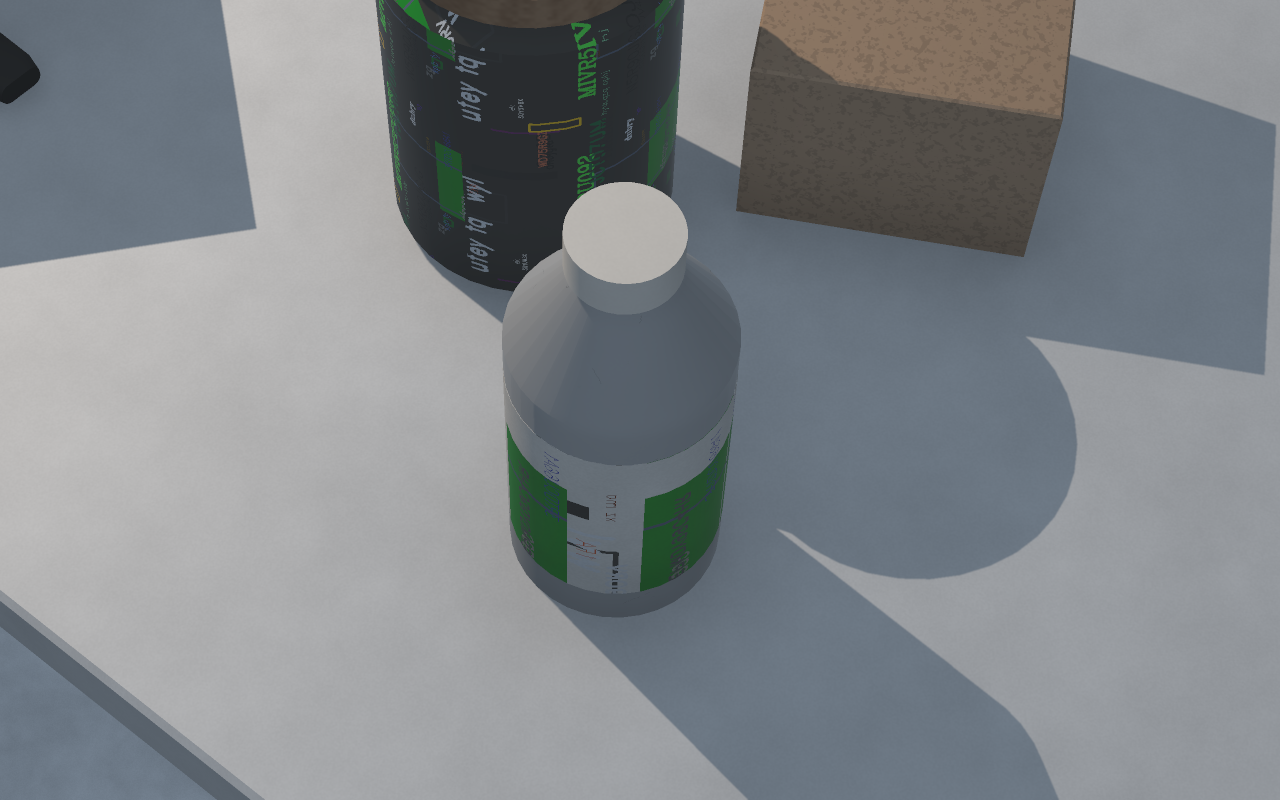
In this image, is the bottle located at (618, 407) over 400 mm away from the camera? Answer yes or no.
yes
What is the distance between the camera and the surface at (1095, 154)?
around 763 mm
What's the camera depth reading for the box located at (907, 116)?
around 692 mm
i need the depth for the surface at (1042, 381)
around 717 mm
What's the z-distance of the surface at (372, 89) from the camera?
around 769 mm
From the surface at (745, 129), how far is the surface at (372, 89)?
around 134 mm
